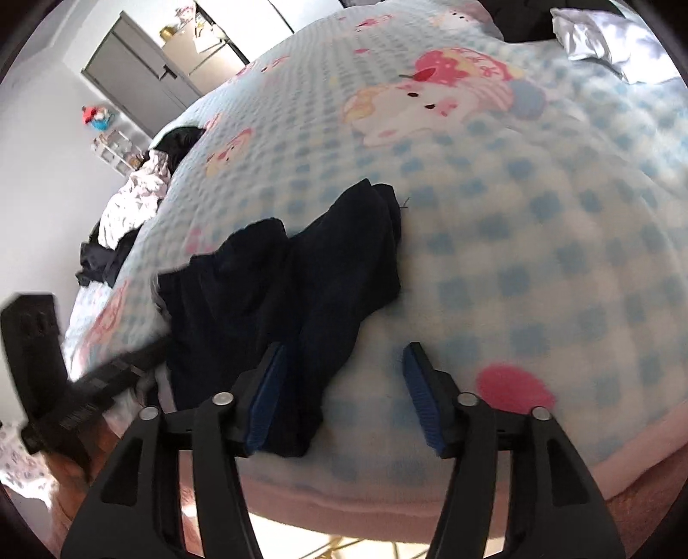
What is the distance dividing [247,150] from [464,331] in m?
0.348

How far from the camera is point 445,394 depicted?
0.076 meters

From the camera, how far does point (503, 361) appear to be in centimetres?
8.7

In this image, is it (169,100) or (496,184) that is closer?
(496,184)

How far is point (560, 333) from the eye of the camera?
0.253ft

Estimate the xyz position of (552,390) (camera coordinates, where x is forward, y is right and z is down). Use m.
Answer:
(0.072, 0.082, 0.043)

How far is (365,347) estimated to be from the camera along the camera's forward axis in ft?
0.386

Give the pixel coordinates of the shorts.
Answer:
(280, 292)

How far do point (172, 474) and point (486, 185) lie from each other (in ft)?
0.589

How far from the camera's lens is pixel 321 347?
120 mm

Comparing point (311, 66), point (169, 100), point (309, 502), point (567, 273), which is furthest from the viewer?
point (169, 100)

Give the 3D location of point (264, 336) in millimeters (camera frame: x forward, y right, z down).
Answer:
(130, -40, 29)

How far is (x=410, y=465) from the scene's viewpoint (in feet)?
0.290

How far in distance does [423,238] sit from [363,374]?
71 mm

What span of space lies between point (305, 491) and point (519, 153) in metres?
0.223

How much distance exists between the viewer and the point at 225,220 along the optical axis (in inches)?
9.40

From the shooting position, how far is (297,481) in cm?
11.1

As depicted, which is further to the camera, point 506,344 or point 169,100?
point 169,100
